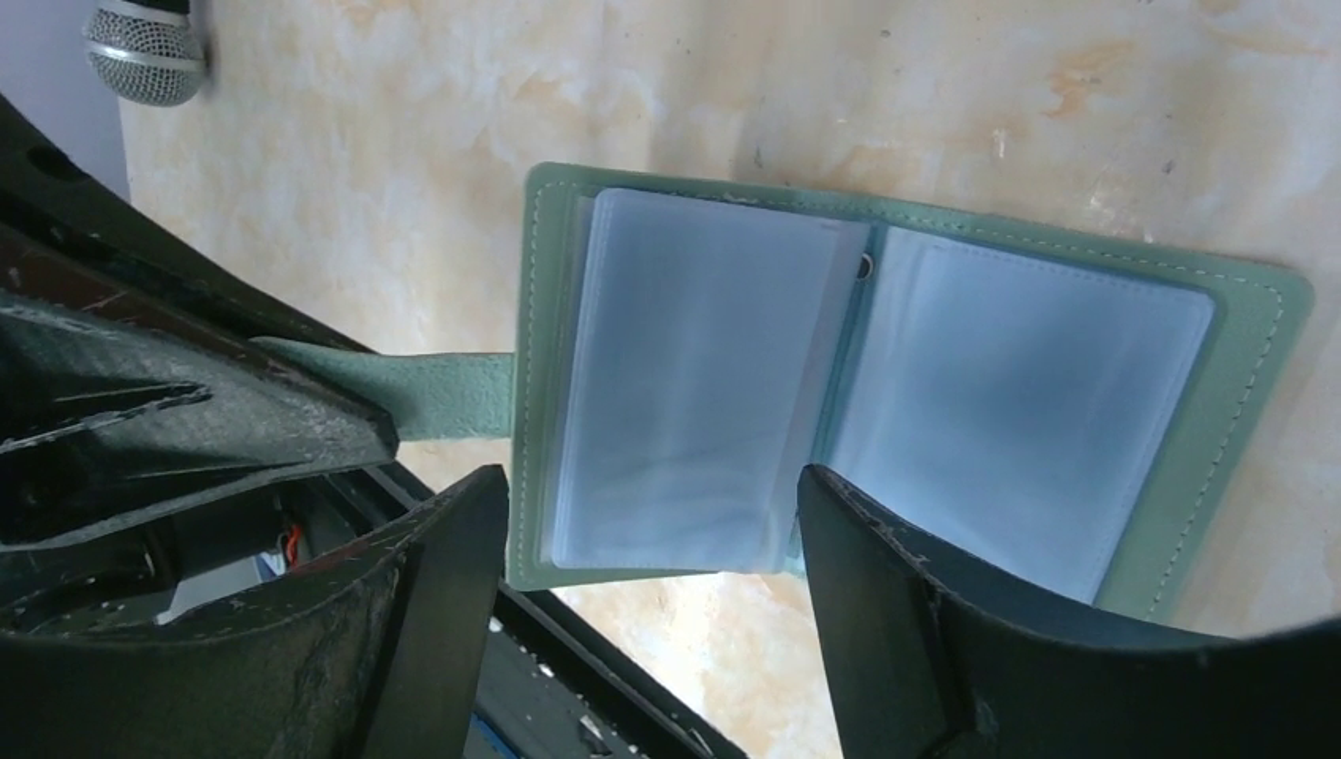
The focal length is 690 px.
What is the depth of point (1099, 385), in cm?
13.2
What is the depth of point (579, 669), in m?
0.274
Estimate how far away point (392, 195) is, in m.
0.283
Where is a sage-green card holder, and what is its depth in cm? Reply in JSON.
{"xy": [1022, 370], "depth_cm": 14.0}
